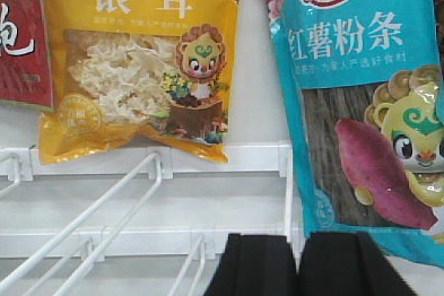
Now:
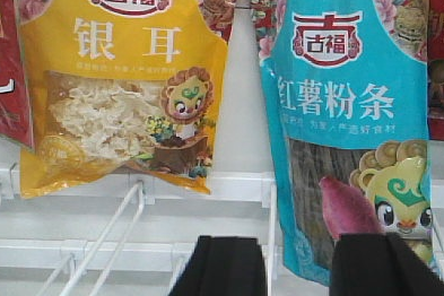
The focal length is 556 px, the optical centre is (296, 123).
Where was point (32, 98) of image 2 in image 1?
[51, 59]
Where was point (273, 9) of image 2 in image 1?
out of view
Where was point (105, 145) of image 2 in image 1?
[122, 104]
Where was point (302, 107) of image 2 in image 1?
[313, 53]
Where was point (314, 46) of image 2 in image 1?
out of view
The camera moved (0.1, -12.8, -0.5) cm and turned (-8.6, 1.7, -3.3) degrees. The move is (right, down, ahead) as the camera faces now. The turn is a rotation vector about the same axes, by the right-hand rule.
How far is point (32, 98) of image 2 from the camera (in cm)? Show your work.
Same point in image 1: (51, 59)
Lens distortion: small
Without the rotation = (51, 59) rotated by (8.6, -1.7, 3.3) degrees = (30, -45)
Disparity in y = -45 - 98 = -143 px
Pixels from centre = -45 - 123 = -168 px
Depth = (focal length * move down - pixels from centre * move ahead) / disparity = (556 * (-12.8) - (-168) * (-0.5)) / (-143) = (-7116.8 - 84) / (-143) = -7200.8 / (-143) = 50.4 cm
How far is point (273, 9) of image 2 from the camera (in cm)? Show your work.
Same point in image 1: out of view, so can't triangulate
Estimated depth: about 53.1 cm
